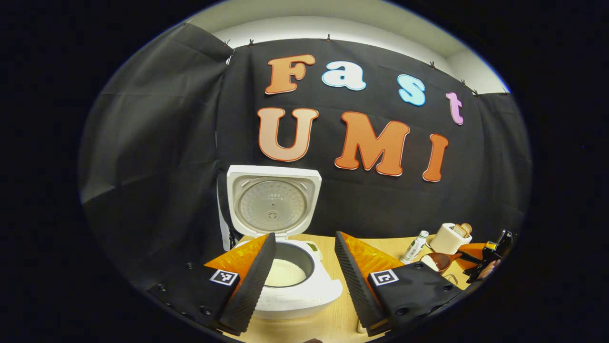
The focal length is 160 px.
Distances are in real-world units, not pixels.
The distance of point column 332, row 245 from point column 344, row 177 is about 38.0 centimeters.
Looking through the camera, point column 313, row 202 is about 41.9 centimeters away.
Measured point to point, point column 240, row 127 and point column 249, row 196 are 63.1 centimeters apart.
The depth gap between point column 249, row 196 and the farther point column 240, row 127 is 44.0 centimeters.
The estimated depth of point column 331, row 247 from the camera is 63.2 centimeters.
